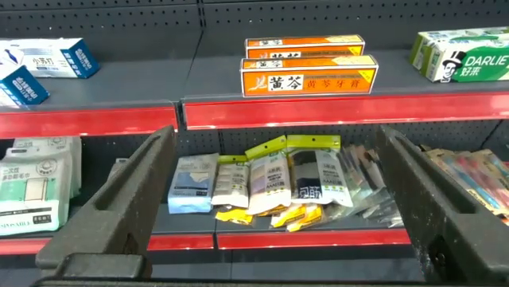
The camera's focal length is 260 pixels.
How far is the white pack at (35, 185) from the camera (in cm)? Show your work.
Real size ≈ 23.3 cm
Endpoints: (35, 147), (35, 230)
Apparent size = 230 - 147 = 83 px
Depth = focal length × real size / apparent size = 260 × 23.3 / 83 = 73.0 cm
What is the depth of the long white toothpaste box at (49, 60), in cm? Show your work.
Real size ≈ 6.3 cm
Endpoints: (49, 39), (49, 76)
Apparent size = 76 - 39 = 37 px
Depth = focal length × real size / apparent size = 260 × 6.3 / 37 = 44.3 cm
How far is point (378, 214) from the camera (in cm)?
71.6
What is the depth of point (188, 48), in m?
0.527
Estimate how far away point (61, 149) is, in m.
0.756
